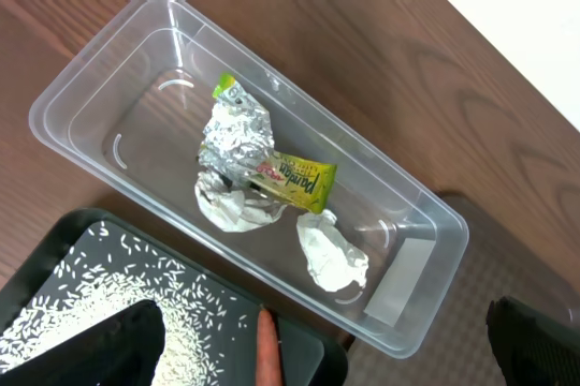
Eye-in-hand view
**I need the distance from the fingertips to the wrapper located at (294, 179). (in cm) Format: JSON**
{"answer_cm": 23.2}

